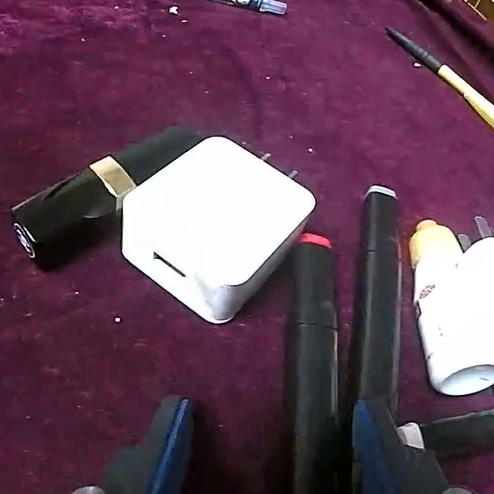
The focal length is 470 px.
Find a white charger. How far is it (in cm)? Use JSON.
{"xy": [210, 223], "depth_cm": 13.4}
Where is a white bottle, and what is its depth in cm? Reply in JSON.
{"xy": [457, 366], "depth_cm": 13.6}
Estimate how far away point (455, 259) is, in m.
0.16
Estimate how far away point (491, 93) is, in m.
0.30
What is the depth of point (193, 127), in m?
0.19
